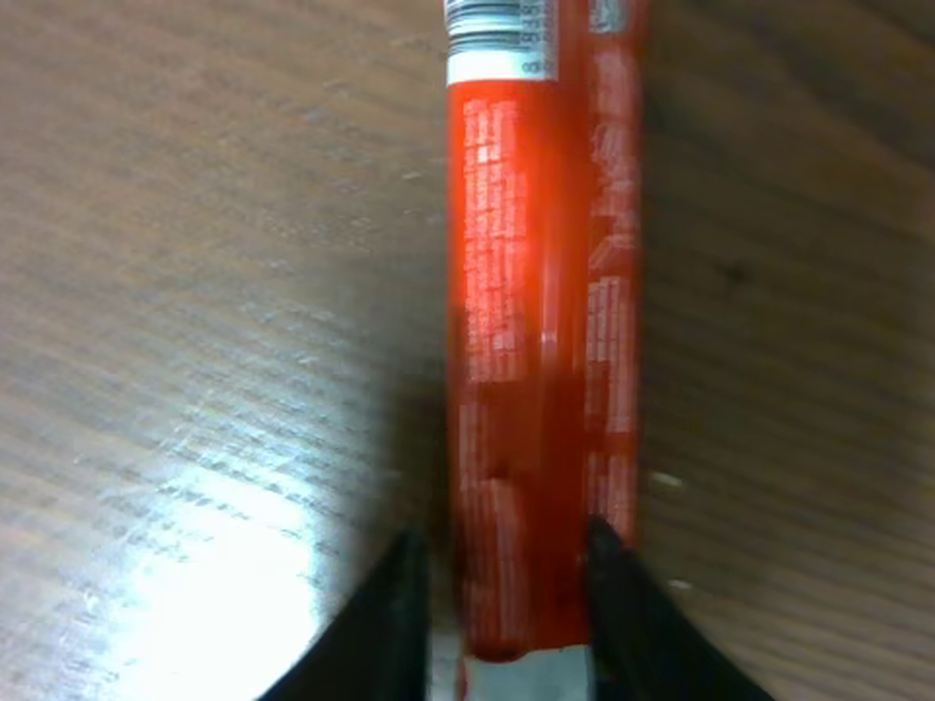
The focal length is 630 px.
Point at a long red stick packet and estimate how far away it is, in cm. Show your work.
Location: (544, 88)
Edges: (448, 350), (635, 350)
Span in pixels = 635 - 448 = 187 px
Physical span ≈ 2.8 cm
Distance = focal length · physical span / span in pixels = 630 · 2.8 / 187 = 9.4 cm
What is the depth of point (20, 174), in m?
0.098
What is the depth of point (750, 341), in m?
0.104
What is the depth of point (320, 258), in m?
0.101
